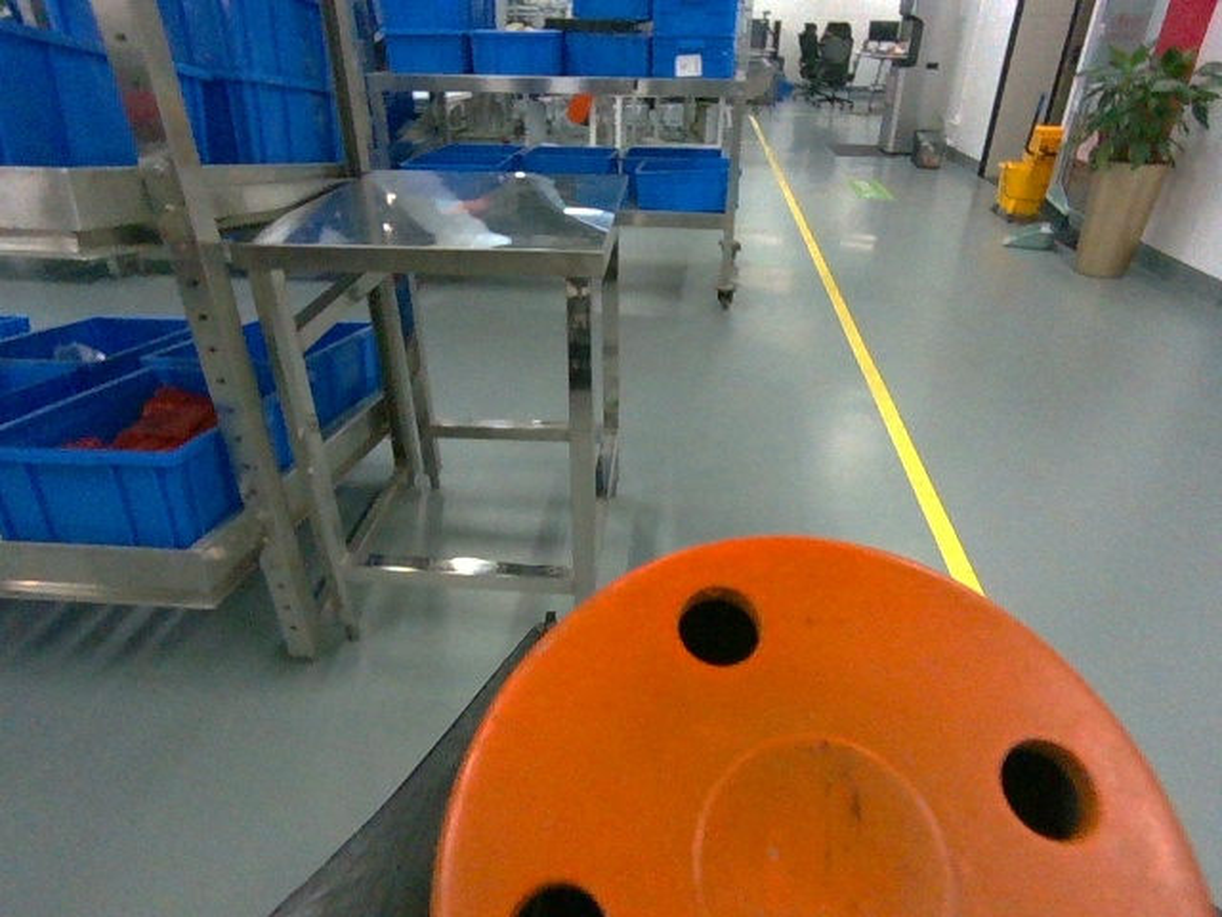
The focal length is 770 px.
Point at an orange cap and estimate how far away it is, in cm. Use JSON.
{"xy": [821, 747], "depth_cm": 7.2}
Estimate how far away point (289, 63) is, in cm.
143.0
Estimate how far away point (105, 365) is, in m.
1.643
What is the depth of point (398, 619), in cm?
161.7
